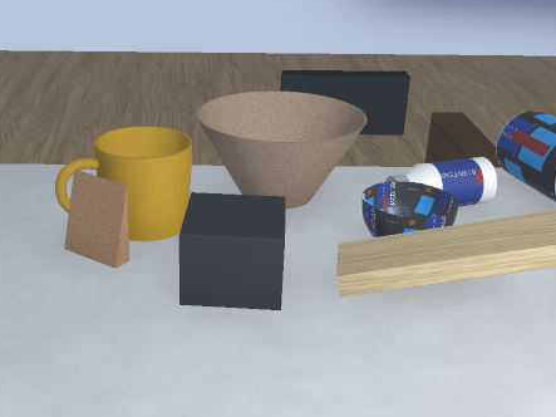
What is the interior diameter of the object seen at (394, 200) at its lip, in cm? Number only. 8.0
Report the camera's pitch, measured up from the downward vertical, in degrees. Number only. 66
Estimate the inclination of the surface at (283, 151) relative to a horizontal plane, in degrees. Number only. 62
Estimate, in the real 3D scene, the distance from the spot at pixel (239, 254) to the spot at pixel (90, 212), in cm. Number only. 15.6
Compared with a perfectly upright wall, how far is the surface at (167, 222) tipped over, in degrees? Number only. 5
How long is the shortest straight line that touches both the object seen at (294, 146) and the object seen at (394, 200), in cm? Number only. 4.5
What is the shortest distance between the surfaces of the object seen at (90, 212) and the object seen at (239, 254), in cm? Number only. 5.2
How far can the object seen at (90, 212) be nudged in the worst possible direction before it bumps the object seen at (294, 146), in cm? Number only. 12.1
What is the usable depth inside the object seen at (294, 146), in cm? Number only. 7.7
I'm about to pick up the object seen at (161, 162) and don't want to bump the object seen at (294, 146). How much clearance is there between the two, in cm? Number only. 2.1
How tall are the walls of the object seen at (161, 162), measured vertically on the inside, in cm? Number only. 7.6
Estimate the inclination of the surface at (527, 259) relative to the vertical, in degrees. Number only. 0
